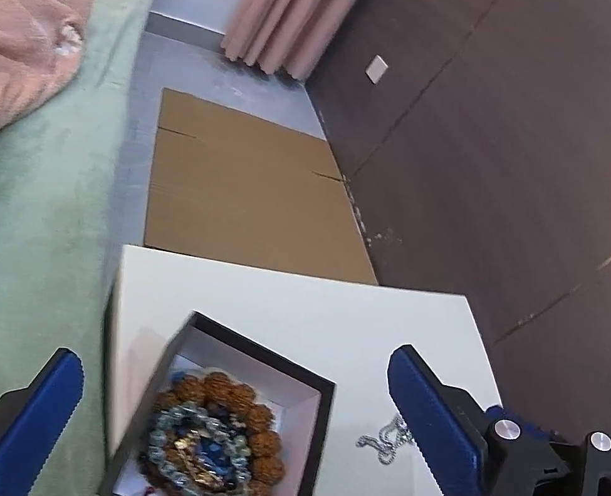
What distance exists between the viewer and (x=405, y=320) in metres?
0.415

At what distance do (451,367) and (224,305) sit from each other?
28.0 cm

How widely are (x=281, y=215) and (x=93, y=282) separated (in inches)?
34.62

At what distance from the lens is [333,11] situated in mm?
1402

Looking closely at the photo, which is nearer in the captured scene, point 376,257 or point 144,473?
point 144,473

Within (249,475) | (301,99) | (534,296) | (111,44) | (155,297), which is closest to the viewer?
(249,475)

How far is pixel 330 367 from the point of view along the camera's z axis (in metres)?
0.324

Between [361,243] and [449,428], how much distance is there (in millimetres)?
1181

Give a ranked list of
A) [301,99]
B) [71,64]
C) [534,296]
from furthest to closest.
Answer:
[301,99], [534,296], [71,64]

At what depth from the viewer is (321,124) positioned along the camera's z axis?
5.254 feet

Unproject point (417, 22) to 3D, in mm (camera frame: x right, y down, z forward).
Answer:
(429, -779, 1159)

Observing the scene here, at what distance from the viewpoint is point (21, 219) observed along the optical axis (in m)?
0.235

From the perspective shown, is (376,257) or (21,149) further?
(376,257)

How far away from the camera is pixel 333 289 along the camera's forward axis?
0.380 m

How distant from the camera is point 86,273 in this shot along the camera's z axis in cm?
25.0

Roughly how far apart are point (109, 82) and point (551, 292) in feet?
2.897

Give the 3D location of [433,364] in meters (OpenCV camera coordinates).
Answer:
(0.147, 0.128, 0.402)

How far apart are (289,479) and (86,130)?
0.360m

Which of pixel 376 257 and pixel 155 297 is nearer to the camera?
pixel 155 297

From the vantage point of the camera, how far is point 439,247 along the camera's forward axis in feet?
3.284

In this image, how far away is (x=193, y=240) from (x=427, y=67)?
906 mm

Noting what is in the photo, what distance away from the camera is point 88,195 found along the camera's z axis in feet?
0.950

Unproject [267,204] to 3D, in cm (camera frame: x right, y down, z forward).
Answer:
(-11.0, -12.6, 110.9)
